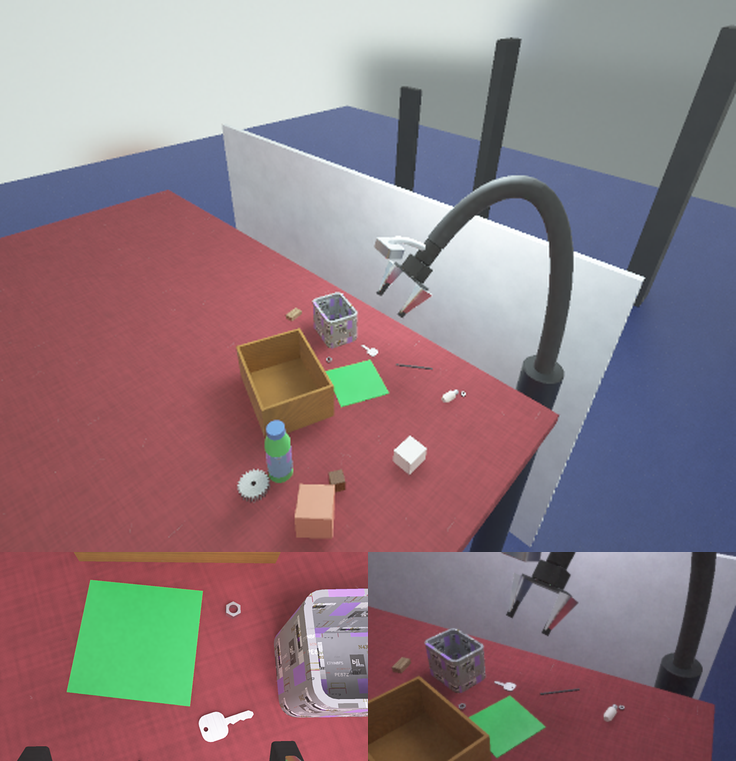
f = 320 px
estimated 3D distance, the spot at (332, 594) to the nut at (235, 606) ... 0.095 m
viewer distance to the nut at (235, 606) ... 0.293 m
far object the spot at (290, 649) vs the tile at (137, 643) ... the tile at (137, 643)
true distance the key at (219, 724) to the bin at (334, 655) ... 0.118 m
